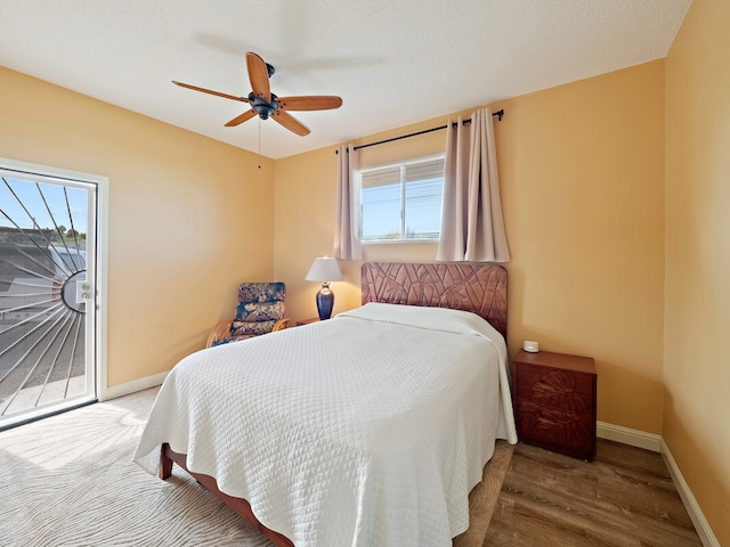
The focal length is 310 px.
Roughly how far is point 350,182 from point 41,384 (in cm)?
348

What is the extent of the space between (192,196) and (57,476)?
271 cm

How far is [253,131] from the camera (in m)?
3.48

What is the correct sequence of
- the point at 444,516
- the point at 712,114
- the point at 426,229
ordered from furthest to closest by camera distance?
the point at 426,229, the point at 712,114, the point at 444,516

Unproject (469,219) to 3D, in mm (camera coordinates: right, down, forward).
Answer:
(947, -492, 2803)

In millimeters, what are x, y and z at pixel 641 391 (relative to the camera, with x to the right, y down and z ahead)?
(2031, 867, 2268)

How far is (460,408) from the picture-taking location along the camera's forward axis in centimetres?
148

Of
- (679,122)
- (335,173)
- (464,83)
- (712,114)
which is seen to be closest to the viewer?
(712,114)

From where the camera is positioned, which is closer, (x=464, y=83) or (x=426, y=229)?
(x=464, y=83)

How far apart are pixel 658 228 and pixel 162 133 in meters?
4.52

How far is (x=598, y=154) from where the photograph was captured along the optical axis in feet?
7.83

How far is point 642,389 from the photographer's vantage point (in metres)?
2.26

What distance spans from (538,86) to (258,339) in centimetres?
300

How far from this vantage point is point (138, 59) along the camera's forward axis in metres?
2.24

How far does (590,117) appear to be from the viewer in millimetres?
2412

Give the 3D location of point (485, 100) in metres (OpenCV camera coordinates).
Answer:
(1.09, -1.56, 2.79)

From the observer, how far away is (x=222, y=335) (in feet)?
11.6

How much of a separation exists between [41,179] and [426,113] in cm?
346

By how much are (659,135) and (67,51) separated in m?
4.20

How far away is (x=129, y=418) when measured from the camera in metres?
2.62

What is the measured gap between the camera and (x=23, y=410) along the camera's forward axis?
2.59 meters

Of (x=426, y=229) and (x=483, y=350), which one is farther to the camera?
(x=426, y=229)

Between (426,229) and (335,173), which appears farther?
(335,173)
